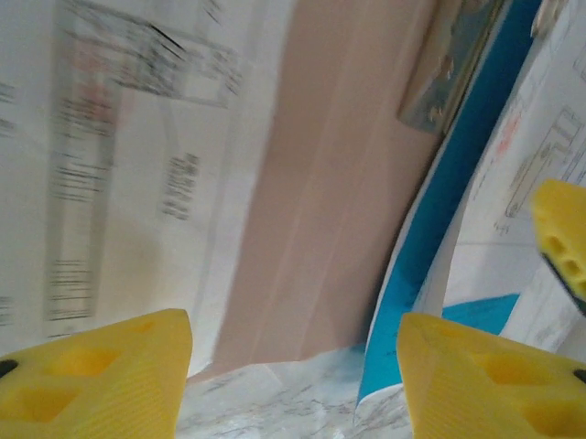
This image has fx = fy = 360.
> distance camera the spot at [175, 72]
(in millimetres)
81 millimetres
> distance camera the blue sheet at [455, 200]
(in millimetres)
170 millimetres
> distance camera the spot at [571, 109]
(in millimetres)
199 millimetres
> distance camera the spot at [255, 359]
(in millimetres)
144 millimetres
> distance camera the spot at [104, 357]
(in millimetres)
71 millimetres
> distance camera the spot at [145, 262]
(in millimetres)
97 millimetres
